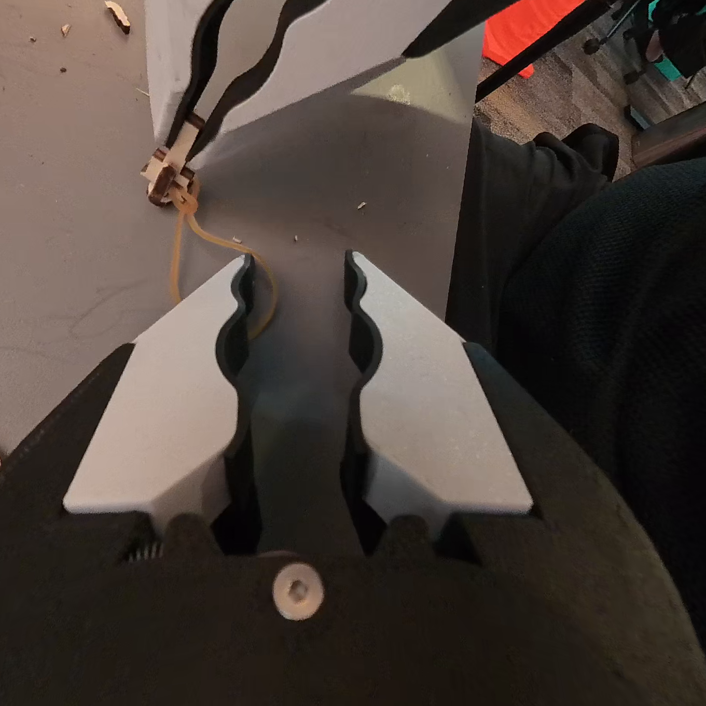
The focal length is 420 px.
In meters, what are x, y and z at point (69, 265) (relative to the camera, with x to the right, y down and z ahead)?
(-0.086, -0.027, 0.114)

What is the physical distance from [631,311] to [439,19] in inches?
5.65

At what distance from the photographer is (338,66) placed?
0.085 meters

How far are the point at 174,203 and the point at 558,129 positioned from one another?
84.26 inches

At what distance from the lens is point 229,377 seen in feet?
0.329

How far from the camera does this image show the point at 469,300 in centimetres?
22.4

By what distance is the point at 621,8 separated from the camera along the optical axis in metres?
2.195

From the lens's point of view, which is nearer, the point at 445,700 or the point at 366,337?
the point at 445,700

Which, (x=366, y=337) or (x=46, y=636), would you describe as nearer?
(x=46, y=636)

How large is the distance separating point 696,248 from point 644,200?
0.058 meters

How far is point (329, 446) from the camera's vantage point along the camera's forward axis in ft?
0.532

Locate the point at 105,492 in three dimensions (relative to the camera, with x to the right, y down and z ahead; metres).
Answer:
(-0.038, 0.021, 0.062)

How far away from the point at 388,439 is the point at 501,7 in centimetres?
8.6

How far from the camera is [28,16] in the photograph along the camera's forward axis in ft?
0.362

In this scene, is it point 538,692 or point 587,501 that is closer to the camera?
point 538,692

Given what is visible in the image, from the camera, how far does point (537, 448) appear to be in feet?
0.255

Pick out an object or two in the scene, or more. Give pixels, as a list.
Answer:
- tan rubber band (196, 229)

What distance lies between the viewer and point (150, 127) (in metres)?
0.131
